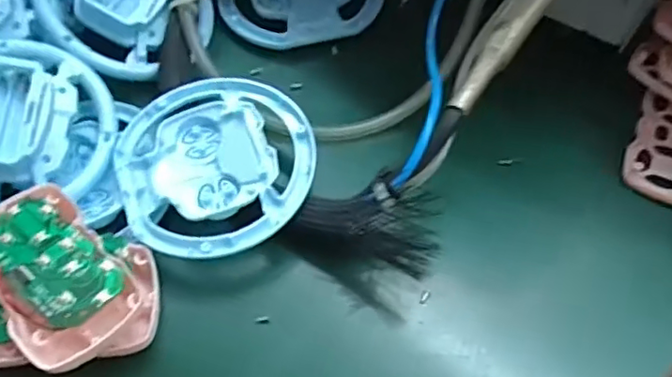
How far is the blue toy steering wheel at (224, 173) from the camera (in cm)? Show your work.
Endpoints: (113, 165), (316, 165)
Physical size ≈ 10.8 cm
Size in pixels = 316 - 113 = 203 px
Focal length ≈ 600 px
Depth = focal length × physical size / size in pixels = 600 × 10.8 / 203 = 31.9 cm
